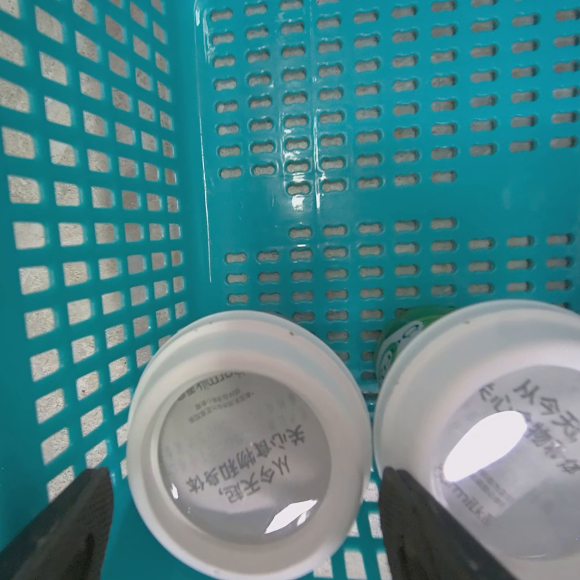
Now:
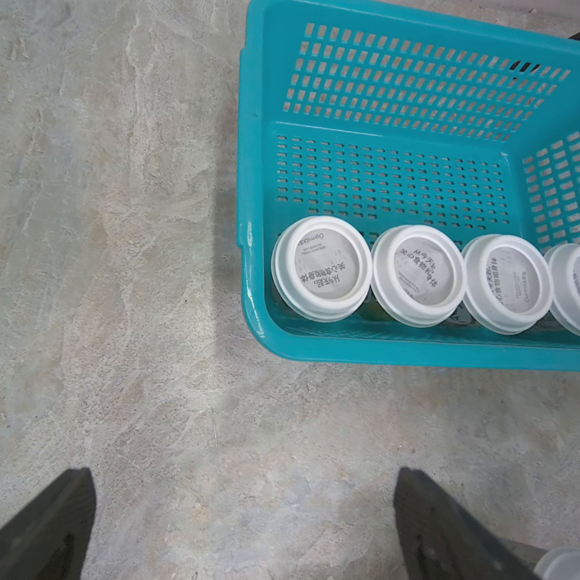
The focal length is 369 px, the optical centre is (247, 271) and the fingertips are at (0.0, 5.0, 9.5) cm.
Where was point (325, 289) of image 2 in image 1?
[250, 505]
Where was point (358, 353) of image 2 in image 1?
out of view
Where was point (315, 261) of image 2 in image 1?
[227, 431]
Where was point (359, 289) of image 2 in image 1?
[327, 529]
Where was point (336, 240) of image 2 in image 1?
[274, 385]
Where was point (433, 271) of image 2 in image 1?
[573, 444]
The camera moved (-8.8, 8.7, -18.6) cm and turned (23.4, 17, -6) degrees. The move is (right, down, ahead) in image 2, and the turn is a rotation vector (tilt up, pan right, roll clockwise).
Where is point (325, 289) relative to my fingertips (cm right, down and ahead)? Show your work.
Same point in image 1: (250, 505)
Lens distortion: small
Corrected for the turn = (250, 505) rotated by (-23.4, -17, 6) degrees = (55, 840)
Parallax in y = 840 - 289 = 551 px
Pixels from centre = 840 - 271 = 569 px
Depth = (focal length * move down - pixels from centre * move ahead) / parallax = (369 * 8.7 - 569 * (-18.6)) / 551 = (3210.3 - (-10583.4)) / 551 = 13793.7 / 551 = 25.0 cm
Right of the camera = (x - centre x) * depth / focal length = (325 - 247) * 25.0 / 369 = 5.3 cm
Down from the camera = (y - centre y) * depth / focal length = (289 - 271) * 25.0 / 369 = 1.2 cm
From the fingertips = (right, down, depth) - fingertips = (5.3, 1.2, 25.0) - (0.0, 5.0, 9.5) = (5.3, -3.8, 15.5) cm
Between the fingers? no
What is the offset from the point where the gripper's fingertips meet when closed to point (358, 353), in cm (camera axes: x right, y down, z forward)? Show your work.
Same point in image 1: out of view, so can't triangulate
Depth by eye ~ 21.2 cm
Right of the camera ~ 6.4 cm
Down from the camera ~ 4.4 cm
From the fingertips = (right, down, depth) - fingertips = (6.4, 4.4, 21.2) - (0.0, 5.0, 9.5) = (6.4, -0.6, 11.7) cm
Between the fingers? no
